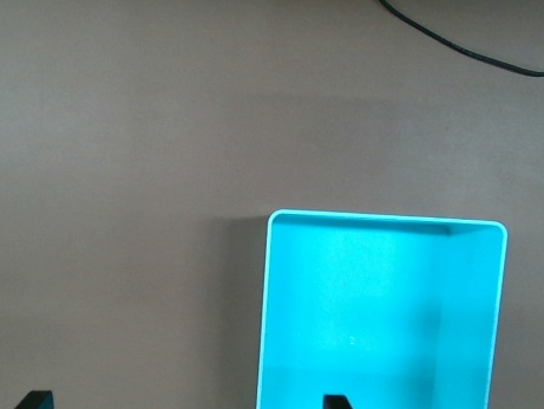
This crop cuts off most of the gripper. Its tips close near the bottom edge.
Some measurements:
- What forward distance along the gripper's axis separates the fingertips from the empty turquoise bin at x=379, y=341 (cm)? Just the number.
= 37.9
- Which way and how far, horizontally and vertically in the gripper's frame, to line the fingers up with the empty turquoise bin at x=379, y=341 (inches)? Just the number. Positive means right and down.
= (+8.1, +4.4)
